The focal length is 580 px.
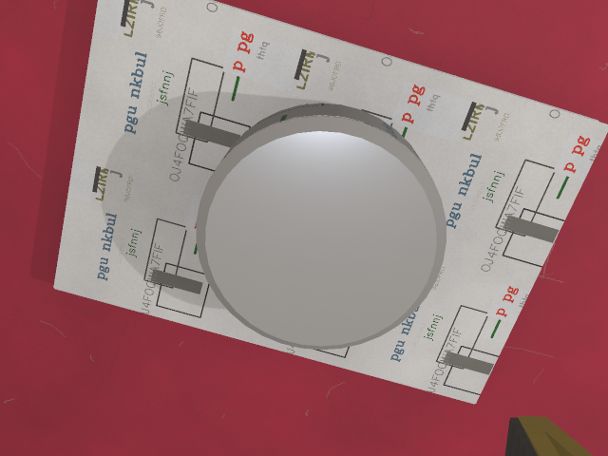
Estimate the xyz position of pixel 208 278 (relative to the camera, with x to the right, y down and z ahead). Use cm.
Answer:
(-3.3, 1.8, 20.3)

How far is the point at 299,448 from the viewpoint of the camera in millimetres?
281

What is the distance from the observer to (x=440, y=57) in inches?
8.49

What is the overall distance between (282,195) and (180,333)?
0.10m

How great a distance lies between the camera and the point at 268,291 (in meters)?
0.20

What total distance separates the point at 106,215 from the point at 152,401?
0.10 meters

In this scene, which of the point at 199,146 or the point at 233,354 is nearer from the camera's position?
the point at 199,146

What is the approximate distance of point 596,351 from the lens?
256 mm

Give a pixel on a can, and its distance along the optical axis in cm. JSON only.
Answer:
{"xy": [321, 228], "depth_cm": 19.2}

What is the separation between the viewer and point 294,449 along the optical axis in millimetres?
282

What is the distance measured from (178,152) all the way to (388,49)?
0.09m

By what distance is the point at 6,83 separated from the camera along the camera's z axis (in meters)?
0.23

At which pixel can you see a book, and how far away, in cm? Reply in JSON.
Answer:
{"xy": [256, 69], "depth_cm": 20.9}

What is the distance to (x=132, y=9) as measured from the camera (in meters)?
0.20

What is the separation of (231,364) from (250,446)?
0.155 ft

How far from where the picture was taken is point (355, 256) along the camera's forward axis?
0.20 meters

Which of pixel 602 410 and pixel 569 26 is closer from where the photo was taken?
pixel 569 26

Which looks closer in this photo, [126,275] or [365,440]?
[126,275]

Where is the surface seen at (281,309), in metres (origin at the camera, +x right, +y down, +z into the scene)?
(-0.008, 0.028, 0.203)
